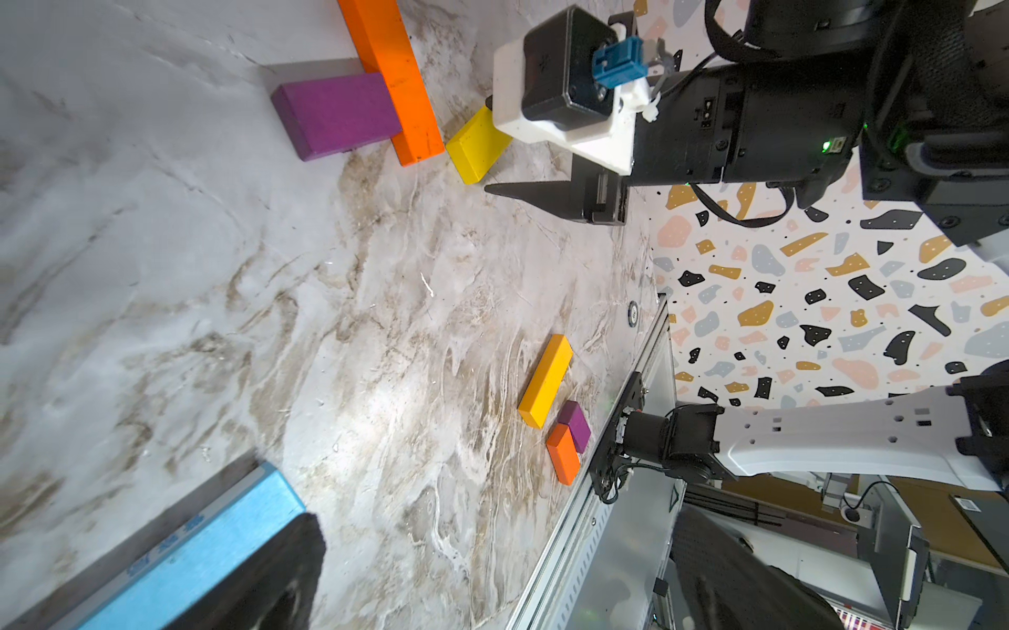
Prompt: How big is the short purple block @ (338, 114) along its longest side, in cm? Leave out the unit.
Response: 5.9

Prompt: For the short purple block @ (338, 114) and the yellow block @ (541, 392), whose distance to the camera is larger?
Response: yellow block

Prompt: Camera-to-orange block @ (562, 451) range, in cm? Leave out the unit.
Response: 37.8

